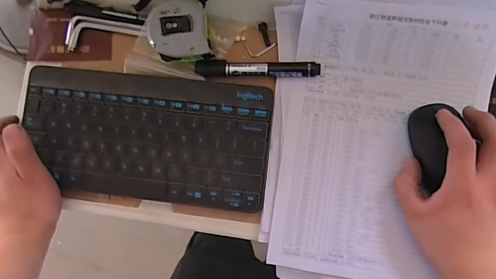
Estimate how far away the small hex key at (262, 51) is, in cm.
42.2
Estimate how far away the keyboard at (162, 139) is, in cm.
40.9
